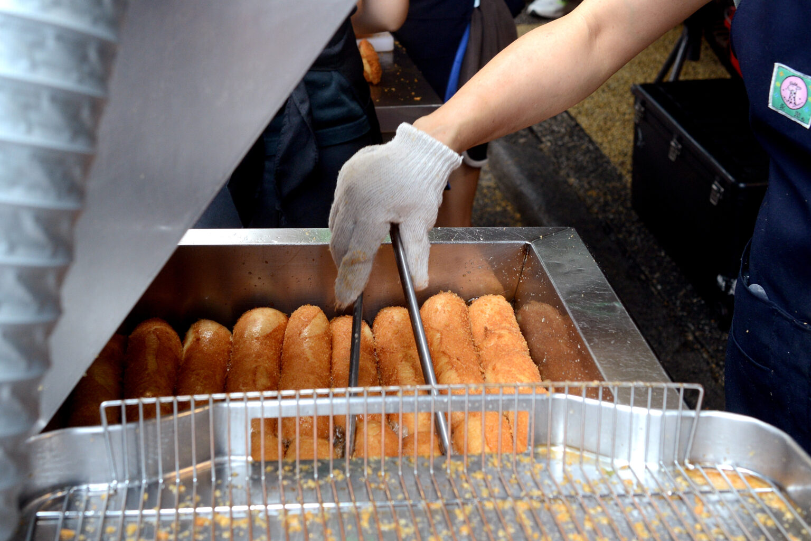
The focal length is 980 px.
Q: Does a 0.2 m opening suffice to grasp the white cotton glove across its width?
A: Yes.
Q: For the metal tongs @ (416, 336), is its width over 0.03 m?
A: Yes.
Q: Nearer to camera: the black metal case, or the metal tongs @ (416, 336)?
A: The metal tongs.
